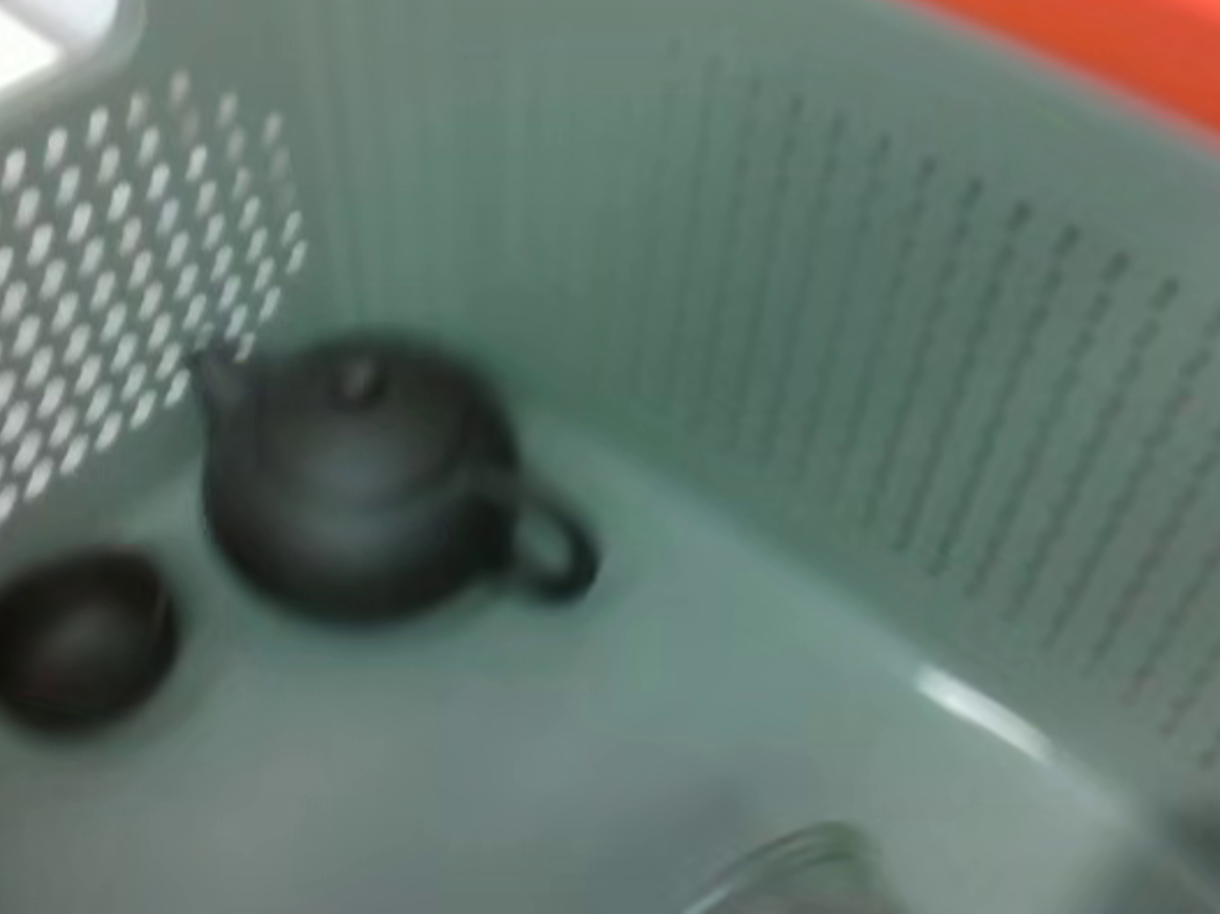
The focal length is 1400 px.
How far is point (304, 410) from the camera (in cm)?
34.6
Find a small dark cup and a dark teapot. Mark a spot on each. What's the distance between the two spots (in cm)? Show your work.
Small dark cup: pixel (70, 637), depth ≈ 35.0 cm
Dark teapot: pixel (366, 475), depth ≈ 33.8 cm
Offset across the image ≈ 8.5 cm
Depth offset = 35.0 - 33.8 = 1.2 cm
Total distance = √(offset across the image² + depth offset²) = √(8.5² + 1.2²) = 8.6 cm
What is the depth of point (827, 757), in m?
0.348
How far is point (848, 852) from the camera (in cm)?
33.1
